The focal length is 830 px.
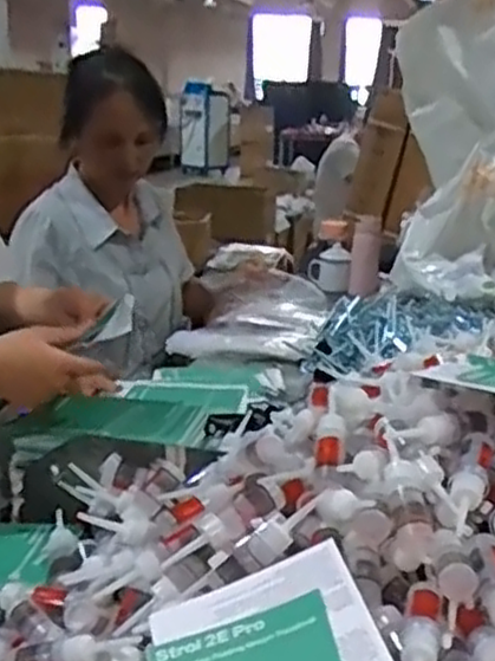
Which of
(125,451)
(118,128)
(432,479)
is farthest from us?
(118,128)

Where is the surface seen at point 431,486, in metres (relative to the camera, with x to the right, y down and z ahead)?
(0.139, 0.118, 0.613)

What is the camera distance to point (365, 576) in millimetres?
575

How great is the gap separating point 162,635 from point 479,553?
0.231m

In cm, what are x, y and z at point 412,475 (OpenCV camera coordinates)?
(12.5, 10.9, 61.4)

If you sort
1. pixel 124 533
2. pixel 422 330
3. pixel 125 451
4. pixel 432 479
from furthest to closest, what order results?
pixel 422 330, pixel 125 451, pixel 124 533, pixel 432 479

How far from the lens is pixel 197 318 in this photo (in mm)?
1802

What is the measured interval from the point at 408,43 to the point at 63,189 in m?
0.735

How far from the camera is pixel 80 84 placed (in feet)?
4.999

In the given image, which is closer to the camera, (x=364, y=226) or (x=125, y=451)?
(x=125, y=451)

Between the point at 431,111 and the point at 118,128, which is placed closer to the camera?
the point at 118,128

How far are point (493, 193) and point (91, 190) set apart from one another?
0.747 meters

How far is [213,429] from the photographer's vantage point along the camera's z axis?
3.243ft

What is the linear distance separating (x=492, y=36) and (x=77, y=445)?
117.2cm

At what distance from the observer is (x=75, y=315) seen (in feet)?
3.380

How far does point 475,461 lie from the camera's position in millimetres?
620

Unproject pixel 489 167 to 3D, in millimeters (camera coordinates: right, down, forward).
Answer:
(450, -301, 1552)

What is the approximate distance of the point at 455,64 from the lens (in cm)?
161.5

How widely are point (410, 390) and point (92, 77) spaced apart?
998 millimetres

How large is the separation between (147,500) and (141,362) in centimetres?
88.4

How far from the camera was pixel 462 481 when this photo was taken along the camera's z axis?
0.608 meters

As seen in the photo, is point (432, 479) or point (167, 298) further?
point (167, 298)

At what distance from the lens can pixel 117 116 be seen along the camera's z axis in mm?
1487
